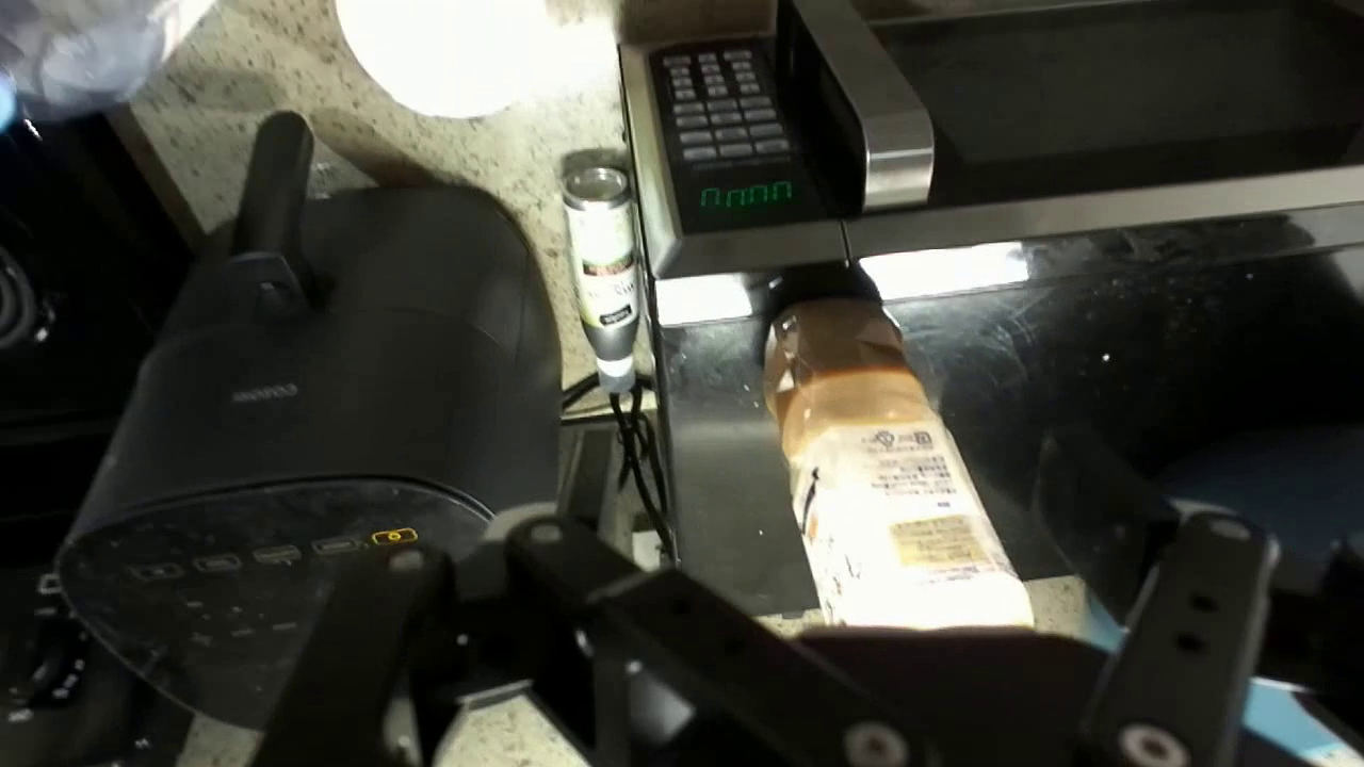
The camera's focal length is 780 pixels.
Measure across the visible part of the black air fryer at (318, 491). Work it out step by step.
Actual size ≈ 40.8 cm
Edges: (208, 713), (469, 189)
Size in pixels = √((469 − 208)² + (713 − 189)²) = 585 px
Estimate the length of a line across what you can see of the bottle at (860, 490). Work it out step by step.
Actual size ≈ 6.6 cm
Edges: (796, 521), (955, 445)
Size in pixels = √((955 − 796)² + (521 − 445)²) = 176 px
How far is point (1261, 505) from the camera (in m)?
0.41
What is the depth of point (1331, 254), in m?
0.38
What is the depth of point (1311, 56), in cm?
45.2
